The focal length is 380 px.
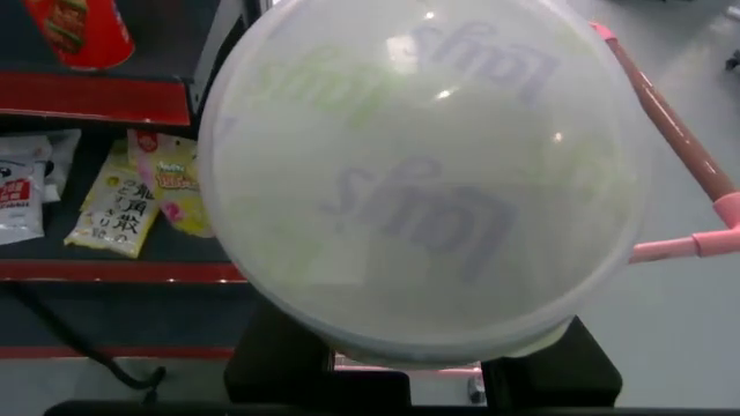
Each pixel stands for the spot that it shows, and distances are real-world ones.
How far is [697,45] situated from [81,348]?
3.610 m

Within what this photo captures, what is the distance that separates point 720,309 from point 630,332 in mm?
432

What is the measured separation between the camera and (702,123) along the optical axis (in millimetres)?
2063

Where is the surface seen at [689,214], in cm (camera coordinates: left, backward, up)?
(-143.7, -168.6, -1.3)

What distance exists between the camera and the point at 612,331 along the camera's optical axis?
4.431ft

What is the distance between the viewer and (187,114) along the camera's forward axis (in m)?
0.385

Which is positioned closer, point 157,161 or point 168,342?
point 157,161

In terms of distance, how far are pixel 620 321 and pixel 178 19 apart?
1.604 metres

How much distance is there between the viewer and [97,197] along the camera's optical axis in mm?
725

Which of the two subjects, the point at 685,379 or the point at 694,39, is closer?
the point at 685,379

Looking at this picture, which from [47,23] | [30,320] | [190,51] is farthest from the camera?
[30,320]

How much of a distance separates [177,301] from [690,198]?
216.0 centimetres

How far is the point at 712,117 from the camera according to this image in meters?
2.106

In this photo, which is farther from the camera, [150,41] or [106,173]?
[106,173]

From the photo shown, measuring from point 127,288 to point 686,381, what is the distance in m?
1.822

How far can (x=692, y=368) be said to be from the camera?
1.326 m

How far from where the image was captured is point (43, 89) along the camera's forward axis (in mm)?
359

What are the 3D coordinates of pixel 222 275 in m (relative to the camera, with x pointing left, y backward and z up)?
(0.281, -0.724, -0.124)

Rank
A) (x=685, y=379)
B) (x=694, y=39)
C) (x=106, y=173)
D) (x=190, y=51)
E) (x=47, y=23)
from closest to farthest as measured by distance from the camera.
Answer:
(x=47, y=23) < (x=190, y=51) < (x=106, y=173) < (x=685, y=379) < (x=694, y=39)

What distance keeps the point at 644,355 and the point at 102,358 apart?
1.712 m

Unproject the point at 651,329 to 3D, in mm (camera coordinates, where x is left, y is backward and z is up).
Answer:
(-1032, -1376, -434)

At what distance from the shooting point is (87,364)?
1.031 m

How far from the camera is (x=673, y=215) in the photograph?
167.0cm
